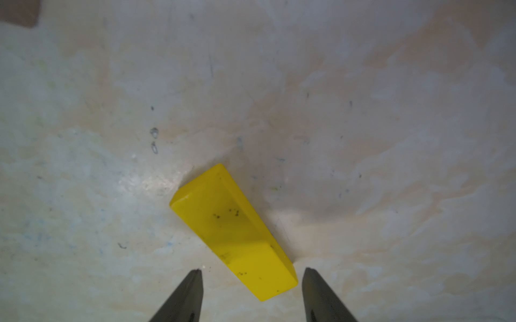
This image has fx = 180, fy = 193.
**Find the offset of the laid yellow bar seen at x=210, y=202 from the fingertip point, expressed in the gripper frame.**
left 2.2 cm, up 3.5 cm, forward 0.6 cm

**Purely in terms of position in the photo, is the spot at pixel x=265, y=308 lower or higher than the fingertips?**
lower

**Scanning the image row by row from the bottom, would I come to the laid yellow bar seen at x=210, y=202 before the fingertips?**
no

